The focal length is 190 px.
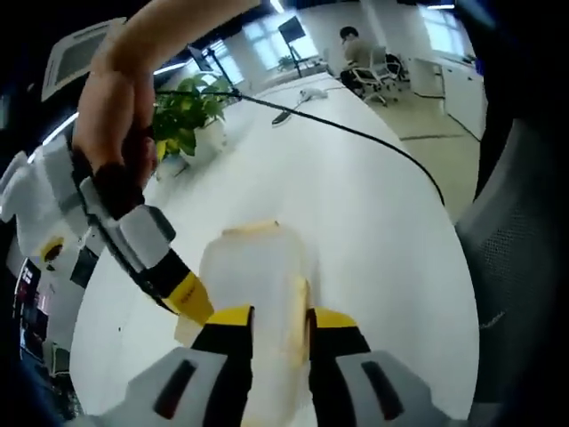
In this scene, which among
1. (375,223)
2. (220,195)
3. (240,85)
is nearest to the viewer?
(375,223)

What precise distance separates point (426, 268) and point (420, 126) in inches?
100.38

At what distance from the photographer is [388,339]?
0.417ft

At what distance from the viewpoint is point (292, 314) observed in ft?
0.388

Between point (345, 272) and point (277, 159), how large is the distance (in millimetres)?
295

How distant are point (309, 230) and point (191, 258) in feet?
0.690

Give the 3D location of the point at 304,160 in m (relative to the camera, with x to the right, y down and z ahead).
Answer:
(0.044, -0.118, 0.360)

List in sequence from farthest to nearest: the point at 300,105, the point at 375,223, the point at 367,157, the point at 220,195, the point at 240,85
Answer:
the point at 240,85 → the point at 300,105 → the point at 220,195 → the point at 367,157 → the point at 375,223

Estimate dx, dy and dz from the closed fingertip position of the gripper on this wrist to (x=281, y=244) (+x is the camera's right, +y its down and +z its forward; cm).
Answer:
(0.2, -2.9, 3.9)

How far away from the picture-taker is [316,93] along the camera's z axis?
64.0 centimetres

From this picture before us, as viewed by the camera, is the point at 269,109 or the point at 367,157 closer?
the point at 367,157

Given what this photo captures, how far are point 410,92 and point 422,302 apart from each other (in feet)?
13.972

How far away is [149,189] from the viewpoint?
2.485ft

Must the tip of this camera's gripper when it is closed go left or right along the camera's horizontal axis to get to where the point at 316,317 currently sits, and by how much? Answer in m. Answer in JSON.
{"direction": "right", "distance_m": 0.022}

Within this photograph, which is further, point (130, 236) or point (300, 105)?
point (300, 105)

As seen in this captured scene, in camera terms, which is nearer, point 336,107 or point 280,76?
point 336,107

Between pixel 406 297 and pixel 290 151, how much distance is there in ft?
1.194

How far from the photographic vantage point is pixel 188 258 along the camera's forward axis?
30.3 centimetres

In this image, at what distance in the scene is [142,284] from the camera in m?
0.113

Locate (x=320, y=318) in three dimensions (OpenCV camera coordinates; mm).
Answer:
(21, 54, 92)

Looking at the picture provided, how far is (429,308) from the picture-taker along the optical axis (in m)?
0.126

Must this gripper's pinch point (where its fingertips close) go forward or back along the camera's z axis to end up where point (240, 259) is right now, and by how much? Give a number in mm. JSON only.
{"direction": "forward", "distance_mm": 46}

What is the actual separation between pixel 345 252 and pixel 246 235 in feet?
0.369

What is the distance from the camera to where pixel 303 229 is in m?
0.250

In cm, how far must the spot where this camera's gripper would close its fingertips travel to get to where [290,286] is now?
1.3

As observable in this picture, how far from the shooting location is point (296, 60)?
2.281 metres

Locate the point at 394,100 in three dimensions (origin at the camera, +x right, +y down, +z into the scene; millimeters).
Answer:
(1951, -2088, 2338)
